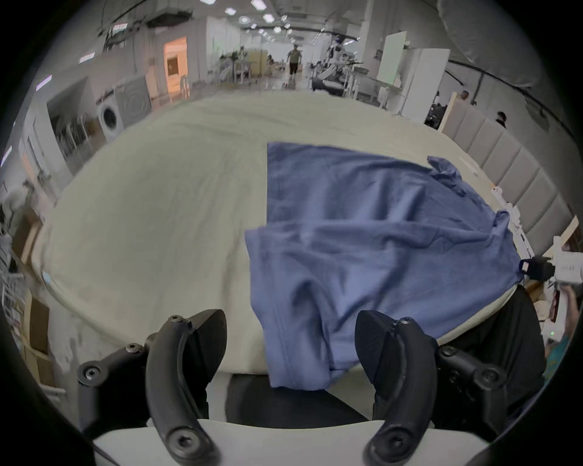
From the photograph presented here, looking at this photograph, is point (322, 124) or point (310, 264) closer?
point (310, 264)

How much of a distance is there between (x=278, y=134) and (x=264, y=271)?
0.305 meters

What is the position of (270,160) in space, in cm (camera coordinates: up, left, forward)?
(12.0, 3.5, 26.5)

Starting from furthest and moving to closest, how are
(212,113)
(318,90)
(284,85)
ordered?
(284,85) → (318,90) → (212,113)

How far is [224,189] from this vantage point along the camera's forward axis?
219mm

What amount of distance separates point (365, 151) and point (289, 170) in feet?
0.658

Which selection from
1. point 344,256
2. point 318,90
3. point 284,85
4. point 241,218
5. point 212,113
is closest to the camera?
point 344,256

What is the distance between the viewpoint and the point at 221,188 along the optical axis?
22.0 centimetres

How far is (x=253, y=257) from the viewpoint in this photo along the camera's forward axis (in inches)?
6.31

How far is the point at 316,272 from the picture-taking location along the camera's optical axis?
0.156 metres

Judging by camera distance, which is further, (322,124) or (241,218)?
(322,124)

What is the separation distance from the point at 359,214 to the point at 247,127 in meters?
0.327

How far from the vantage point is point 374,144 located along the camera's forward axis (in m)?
0.366

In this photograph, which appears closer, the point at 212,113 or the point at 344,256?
the point at 344,256

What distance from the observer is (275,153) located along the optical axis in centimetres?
27.8

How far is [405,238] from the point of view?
0.177 metres

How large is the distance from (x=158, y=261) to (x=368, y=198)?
276 millimetres

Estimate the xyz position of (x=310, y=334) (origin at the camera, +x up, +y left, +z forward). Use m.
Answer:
(-0.079, -0.015, 0.122)

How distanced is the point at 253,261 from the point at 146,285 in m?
0.123

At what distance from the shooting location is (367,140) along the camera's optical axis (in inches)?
14.75

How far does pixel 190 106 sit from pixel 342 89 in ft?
12.198

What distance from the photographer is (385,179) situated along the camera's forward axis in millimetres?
260

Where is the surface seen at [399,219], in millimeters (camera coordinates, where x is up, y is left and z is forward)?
(19, -147, 205)
